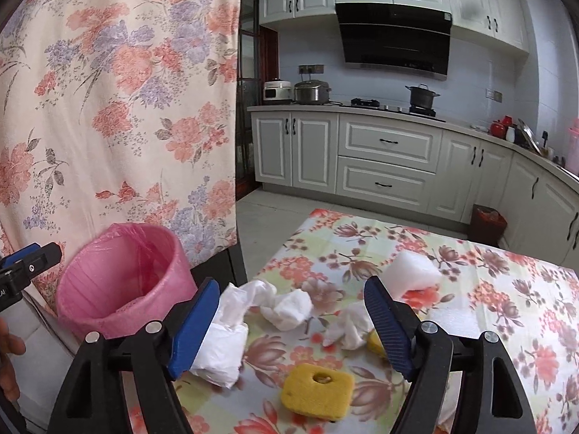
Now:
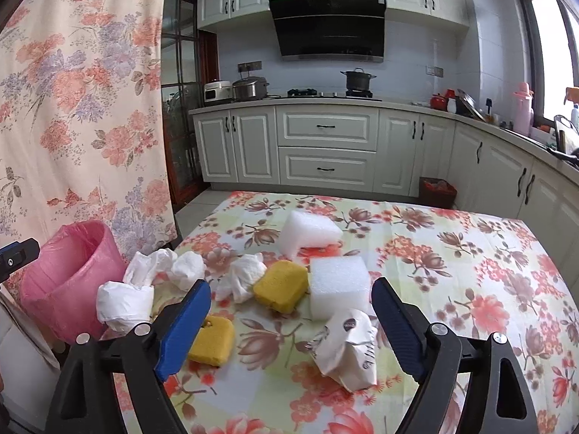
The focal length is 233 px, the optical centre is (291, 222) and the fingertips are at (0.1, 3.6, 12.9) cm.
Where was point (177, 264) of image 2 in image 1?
[283, 305]
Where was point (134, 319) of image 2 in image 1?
[225, 367]
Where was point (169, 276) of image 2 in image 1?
[265, 312]
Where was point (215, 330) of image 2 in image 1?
[337, 386]
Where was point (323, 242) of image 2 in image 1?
[425, 285]
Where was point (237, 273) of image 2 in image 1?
[354, 320]
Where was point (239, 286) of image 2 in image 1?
[355, 334]
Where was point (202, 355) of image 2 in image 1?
[319, 413]
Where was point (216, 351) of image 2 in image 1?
[338, 409]
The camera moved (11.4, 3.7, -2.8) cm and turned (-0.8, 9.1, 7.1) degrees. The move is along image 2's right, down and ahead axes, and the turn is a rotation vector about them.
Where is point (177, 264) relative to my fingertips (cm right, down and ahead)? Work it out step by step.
In image 1: (283, 305)
Lens distortion: too large to triangulate
Estimated depth ≈ 28.1 cm
Right of the camera ≈ -15.2 cm
Down from the camera ≈ 5.7 cm
From the fingertips = (right, down, depth) − fingertips = (-15.2, 5.7, 28.1) − (0.1, 3.6, 12.9) = (-15.3, 2.1, 15.2) cm
Between the fingers? no
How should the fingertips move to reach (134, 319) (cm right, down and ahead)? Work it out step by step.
In image 1: (225, 367)
Lens distortion: too large to triangulate
Estimated depth ≈ 21.7 cm
Right of the camera ≈ -19.2 cm
Down from the camera ≈ 11.8 cm
From the fingertips = (right, down, depth) − fingertips = (-19.2, 11.8, 21.7) − (0.1, 3.6, 12.9) = (-19.3, 8.2, 8.8) cm
Between the fingers? no
